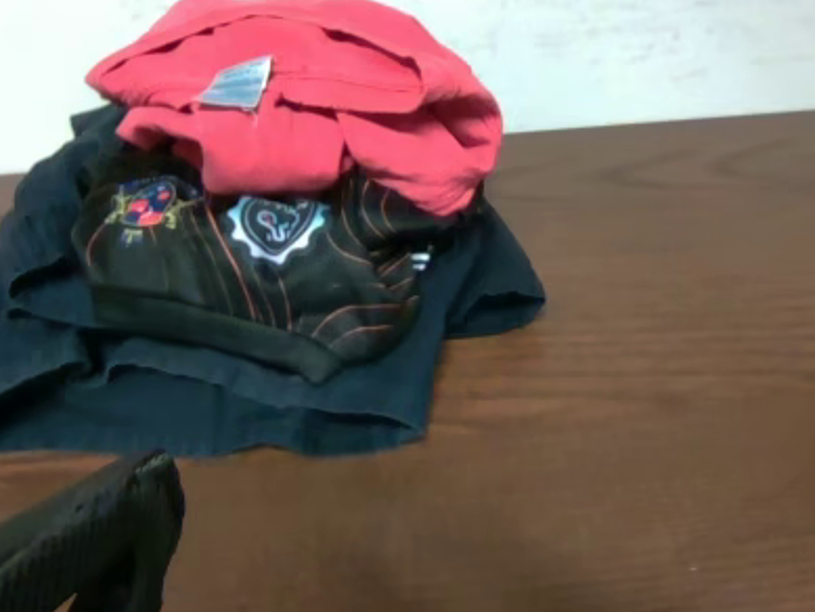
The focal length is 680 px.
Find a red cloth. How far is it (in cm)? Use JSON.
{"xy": [378, 101], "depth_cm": 33.7}
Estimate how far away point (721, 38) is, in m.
0.601
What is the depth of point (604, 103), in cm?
62.0
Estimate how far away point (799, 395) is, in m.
0.335
